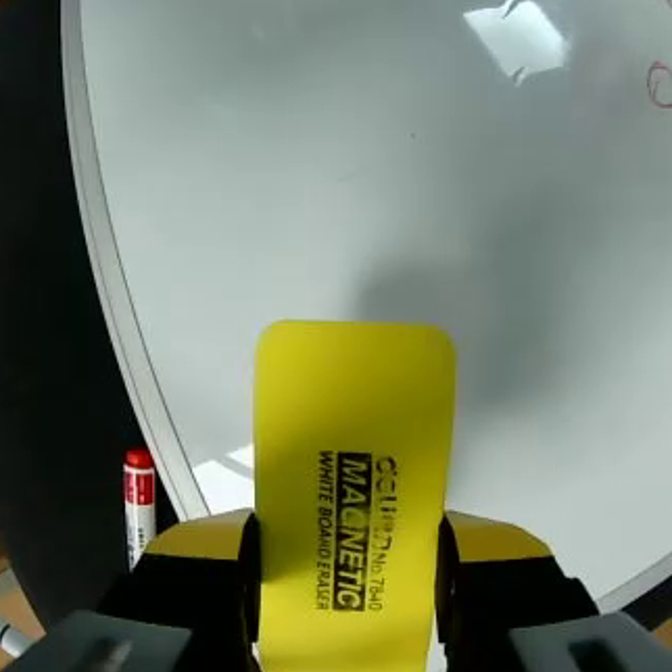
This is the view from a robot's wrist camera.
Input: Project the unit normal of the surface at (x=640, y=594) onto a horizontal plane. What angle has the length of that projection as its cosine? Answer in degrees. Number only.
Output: 90
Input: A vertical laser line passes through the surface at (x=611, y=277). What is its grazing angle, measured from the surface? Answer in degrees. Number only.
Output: 90
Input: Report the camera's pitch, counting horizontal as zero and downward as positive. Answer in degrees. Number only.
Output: 85
